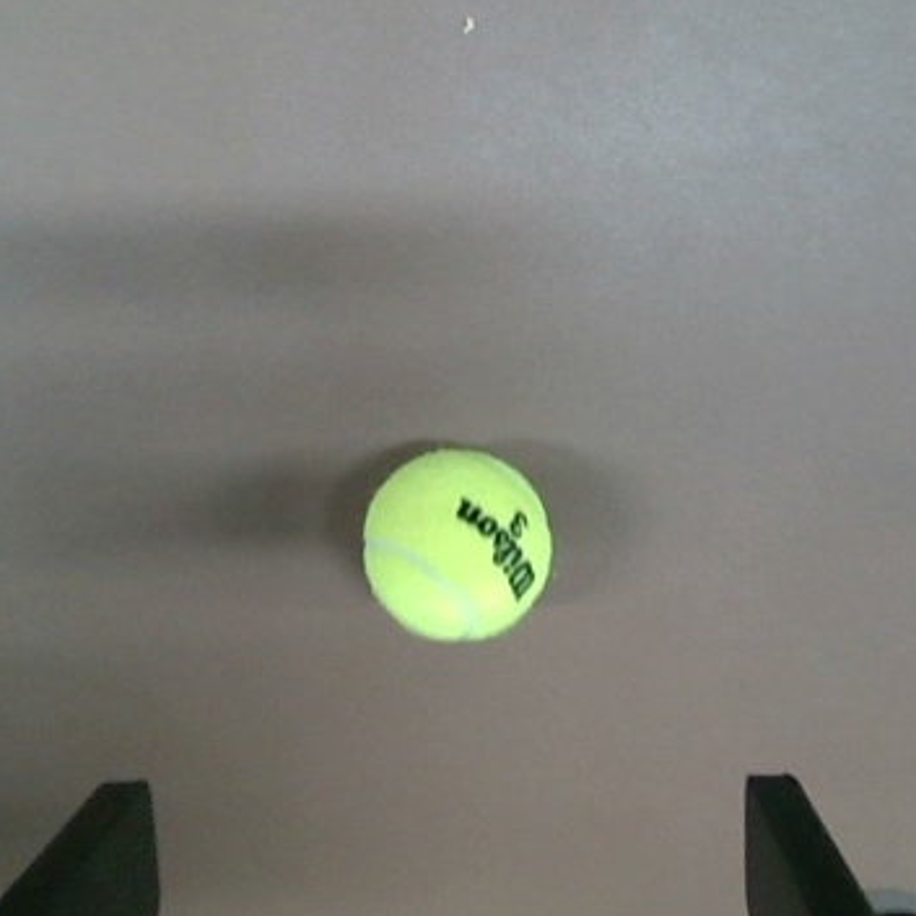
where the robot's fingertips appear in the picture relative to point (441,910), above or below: above
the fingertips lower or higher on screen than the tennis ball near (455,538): lower
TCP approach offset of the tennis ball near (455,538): 17 cm
